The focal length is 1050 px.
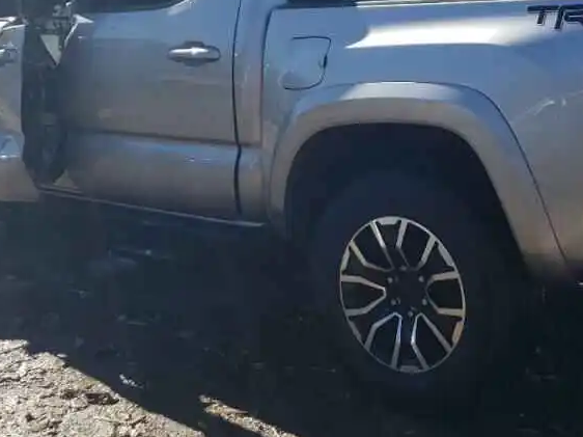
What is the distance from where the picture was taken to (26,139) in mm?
5085

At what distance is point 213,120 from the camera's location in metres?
4.48

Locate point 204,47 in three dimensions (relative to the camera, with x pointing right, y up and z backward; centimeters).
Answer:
(-36, 72, -442)

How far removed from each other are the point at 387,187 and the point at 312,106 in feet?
1.39

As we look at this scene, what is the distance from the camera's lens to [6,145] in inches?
213

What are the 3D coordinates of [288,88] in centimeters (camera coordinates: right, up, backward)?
(-1, 51, -411)

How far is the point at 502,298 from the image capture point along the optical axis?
3.62m

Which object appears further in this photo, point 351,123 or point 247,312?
point 247,312

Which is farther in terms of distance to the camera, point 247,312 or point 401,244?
point 247,312

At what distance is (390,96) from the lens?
12.1 ft

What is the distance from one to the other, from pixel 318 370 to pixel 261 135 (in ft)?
3.28

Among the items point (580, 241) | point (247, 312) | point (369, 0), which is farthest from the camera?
point (247, 312)

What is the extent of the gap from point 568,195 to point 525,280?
0.45m

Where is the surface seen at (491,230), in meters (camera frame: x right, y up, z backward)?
(0.70, -0.04, -3.66)

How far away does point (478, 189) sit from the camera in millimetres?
3729

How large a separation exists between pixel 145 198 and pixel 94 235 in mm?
1218

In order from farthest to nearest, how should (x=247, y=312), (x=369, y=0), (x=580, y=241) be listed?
(x=247, y=312) → (x=369, y=0) → (x=580, y=241)

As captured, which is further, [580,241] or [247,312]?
[247,312]

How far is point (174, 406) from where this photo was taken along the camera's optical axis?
418 centimetres

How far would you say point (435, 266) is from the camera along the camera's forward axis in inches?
148

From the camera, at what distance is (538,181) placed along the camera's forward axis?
3.39m

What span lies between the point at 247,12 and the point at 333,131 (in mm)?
672

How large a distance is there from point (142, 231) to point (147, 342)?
588 mm
